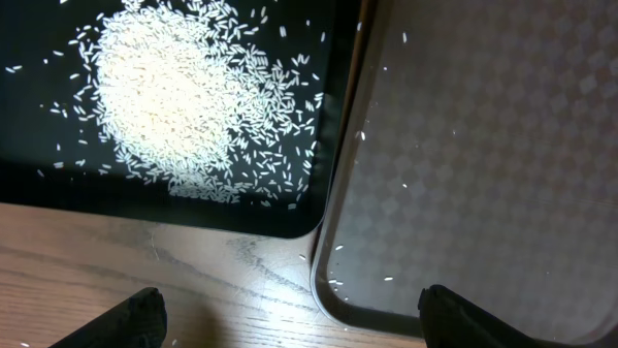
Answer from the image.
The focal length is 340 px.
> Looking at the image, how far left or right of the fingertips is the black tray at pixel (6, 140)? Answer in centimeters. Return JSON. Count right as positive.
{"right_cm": -21.3}
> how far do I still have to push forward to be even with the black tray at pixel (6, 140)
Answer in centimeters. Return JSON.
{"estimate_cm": 16.8}
